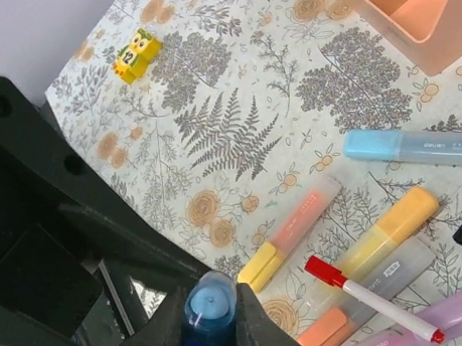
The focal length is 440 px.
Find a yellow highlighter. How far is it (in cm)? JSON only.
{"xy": [413, 209], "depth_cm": 30.4}
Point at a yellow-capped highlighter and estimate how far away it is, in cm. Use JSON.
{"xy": [262, 267], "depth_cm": 36.4}
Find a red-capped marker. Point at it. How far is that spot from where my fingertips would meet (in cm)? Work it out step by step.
Where the fingertips would meet: pixel (209, 292), depth ≈ 14.9 cm
Red-capped marker: pixel (318, 267), depth ≈ 32.3 cm
Ahead = object depth - fingertip depth = 32.3 - 14.9 = 17.4 cm
Right of the fingertips ≈ 8.0 cm
Down from the fingertips ≈ 0.2 cm
Distance = sqrt(ahead^2 + right^2 + down^2) = sqrt(17.4^2 + 8.0^2 + 0.2^2) = 19.2 cm
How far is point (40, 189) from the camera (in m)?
0.164
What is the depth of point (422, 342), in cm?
27.9
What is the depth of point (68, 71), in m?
0.729
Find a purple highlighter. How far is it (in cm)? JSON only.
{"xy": [460, 314], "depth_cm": 26.6}
